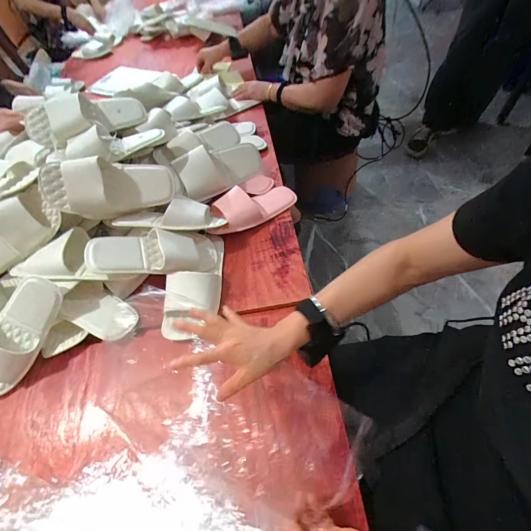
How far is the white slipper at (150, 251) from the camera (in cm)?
56.3
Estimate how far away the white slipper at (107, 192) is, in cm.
56.5
